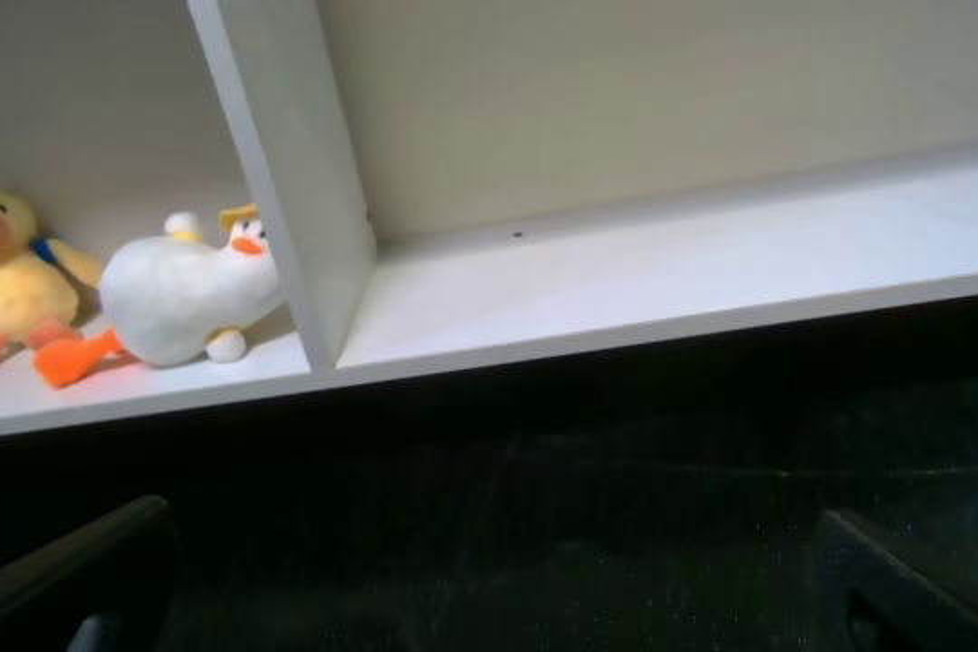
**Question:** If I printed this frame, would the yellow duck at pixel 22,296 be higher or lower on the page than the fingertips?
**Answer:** Higher

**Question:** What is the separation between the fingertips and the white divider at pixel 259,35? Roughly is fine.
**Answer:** 0.27 meters

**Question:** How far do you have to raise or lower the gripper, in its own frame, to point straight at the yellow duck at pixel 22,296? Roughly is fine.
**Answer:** 0.10 meters down

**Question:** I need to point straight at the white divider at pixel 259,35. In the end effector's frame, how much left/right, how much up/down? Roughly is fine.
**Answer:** 0.10 meters to the left, 0.07 meters up

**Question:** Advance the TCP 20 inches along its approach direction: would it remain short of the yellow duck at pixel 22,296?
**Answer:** No

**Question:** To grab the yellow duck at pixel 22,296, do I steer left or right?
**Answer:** Left

